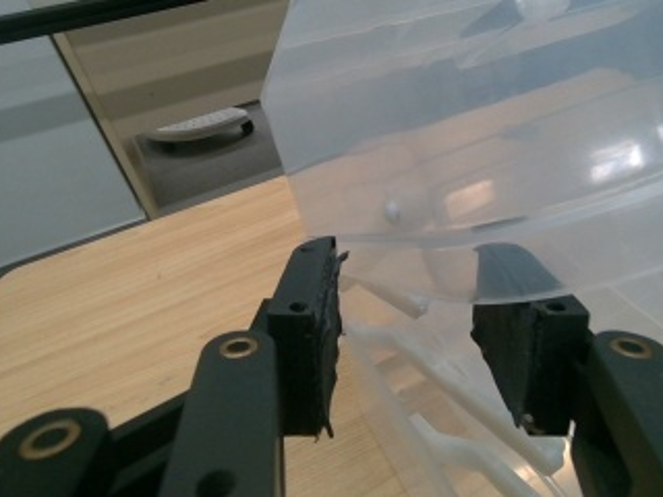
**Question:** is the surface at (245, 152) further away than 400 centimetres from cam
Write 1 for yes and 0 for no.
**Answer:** 0

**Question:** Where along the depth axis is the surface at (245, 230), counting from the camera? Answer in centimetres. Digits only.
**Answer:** 44

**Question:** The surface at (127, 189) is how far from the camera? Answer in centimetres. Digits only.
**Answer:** 139

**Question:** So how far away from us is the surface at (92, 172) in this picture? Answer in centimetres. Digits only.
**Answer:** 133

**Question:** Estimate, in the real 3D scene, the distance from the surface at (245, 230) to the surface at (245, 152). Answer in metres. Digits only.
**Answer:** 1.48

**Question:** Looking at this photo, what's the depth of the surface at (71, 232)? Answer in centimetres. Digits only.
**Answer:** 140

